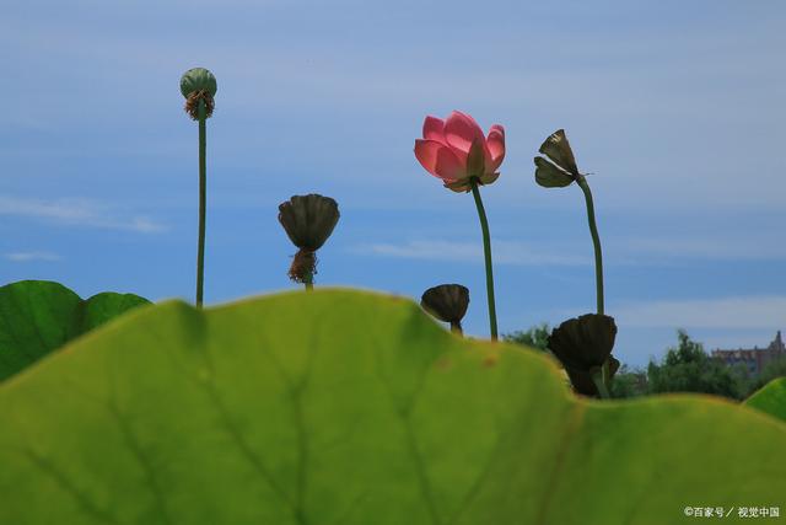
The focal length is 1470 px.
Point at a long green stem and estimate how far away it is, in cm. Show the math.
Location: (202, 205)
Edges: (199, 306), (202, 100)
Apparent span = sqrt((202 - 199)^2 + (306 - 100)^2) = 206 px
True span: about 31.9 cm
Distance = focal length * true span / apparent span = 1470 * 31.9 / 206 = 227.6 cm
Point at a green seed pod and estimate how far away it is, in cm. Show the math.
Location: (198, 91)
Edges: (197, 68), (198, 118)
Apparent span = sqrt((198 - 197)^2 + (118 - 68)^2) = 50 px
True span: about 8.4 cm
Distance = focal length * true span / apparent span = 1470 * 8.4 / 50 = 247.0 cm
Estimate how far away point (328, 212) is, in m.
2.053
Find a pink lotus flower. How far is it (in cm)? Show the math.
Location: (461, 150)
Edges: (415, 140), (501, 160)
Apparent span = sqrt((501 - 415)^2 + (160 - 140)^2) = 88 px
True span: about 14.2 cm
Distance = focal length * true span / apparent span = 1470 * 14.2 / 88 = 237.2 cm
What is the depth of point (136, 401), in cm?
111.1
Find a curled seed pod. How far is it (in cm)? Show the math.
Location: (307, 230)
Edges: (300, 282), (313, 193)
Apparent span = sqrt((313 - 300)^2 + (282 - 193)^2) = 90 px
True span: about 12.6 cm
Distance = focal length * true span / apparent span = 1470 * 12.6 / 90 = 205.8 cm
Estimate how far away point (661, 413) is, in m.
1.152
